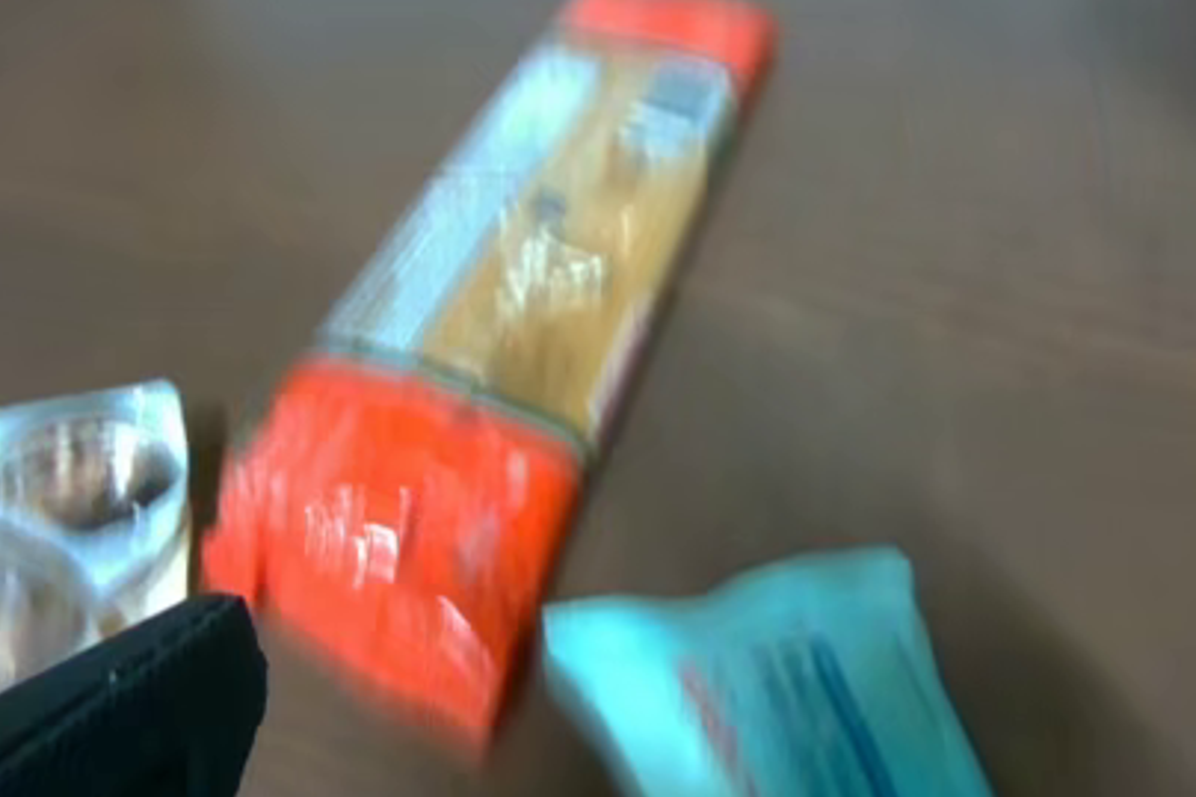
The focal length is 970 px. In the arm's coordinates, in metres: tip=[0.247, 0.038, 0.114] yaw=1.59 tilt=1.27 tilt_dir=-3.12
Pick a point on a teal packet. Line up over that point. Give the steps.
Teal packet: at (783, 697)
Spot straight below the gripper: below the image
Gap right in the image ≈ 0.014 m
Gap up in the image ≈ 0.036 m
Image right, in the arm's axes = (cos(yaw), sin(yaw)) = (cos(1.59), sin(1.59)) = (-0.019, 1.000)
Image up, in the arm's axes = (-sin(yaw), cos(yaw)) = (-1.000, -0.019)
Move = gap right × image right + gap up × image up = 0.014 × (-0.019, 1.000) + 0.036 × (-1.000, -0.019) = (-0.036, 0.013) m
New position = tip + move = (0.247, 0.038) + (-0.036, 0.013) = (0.211, 0.051) m
Length of the move = √((-0.036)² + 0.013²) = 0.038 m
Lined up already (within 0.02 m)? 0.038 ≥ 0.02, so no
